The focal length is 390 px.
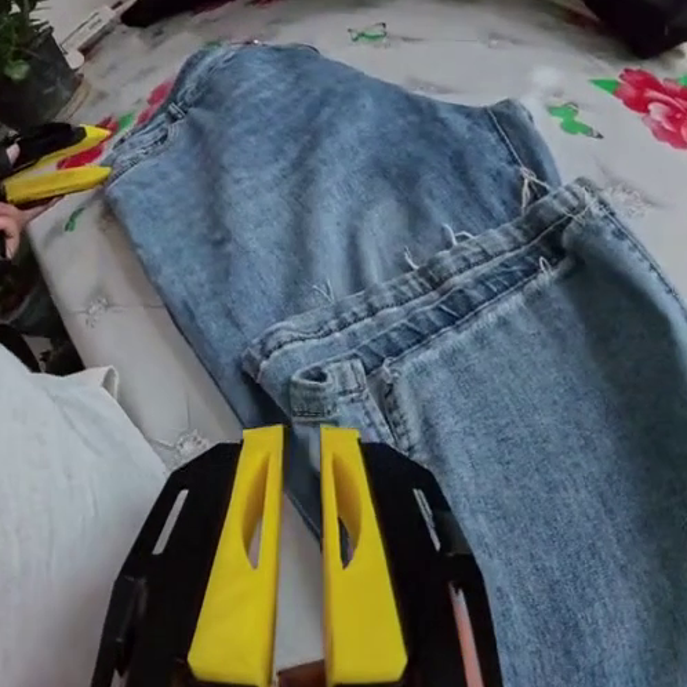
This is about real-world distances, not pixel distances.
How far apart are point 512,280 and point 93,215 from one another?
1.499 feet

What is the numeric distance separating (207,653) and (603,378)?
0.803 feet

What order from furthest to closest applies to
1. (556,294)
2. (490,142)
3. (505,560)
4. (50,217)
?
(50,217) → (490,142) → (556,294) → (505,560)

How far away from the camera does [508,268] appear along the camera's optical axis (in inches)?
10.00

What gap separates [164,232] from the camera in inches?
13.07

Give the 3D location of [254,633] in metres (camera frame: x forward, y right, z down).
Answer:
(0.053, -0.014, 0.050)

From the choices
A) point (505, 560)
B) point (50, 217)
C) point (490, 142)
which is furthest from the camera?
point (50, 217)

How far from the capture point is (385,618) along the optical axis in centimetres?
5.7

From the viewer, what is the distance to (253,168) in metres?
0.340

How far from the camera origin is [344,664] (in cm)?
4.9

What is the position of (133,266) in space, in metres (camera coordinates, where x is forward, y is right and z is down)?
(0.350, -0.203, -0.085)

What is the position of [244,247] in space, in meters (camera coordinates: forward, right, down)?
(0.304, -0.076, -0.079)

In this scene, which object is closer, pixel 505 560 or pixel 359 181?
pixel 505 560

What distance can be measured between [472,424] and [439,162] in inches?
8.41

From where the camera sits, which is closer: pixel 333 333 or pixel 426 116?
pixel 333 333

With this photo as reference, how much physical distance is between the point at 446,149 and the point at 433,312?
0.519 ft

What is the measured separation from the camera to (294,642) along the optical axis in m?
0.188

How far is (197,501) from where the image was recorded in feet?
0.266

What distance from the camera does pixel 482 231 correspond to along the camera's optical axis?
0.900ft

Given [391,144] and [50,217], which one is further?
[50,217]

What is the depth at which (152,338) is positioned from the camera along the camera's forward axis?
12.14 inches

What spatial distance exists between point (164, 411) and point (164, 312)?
92 mm

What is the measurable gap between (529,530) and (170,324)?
0.303 m
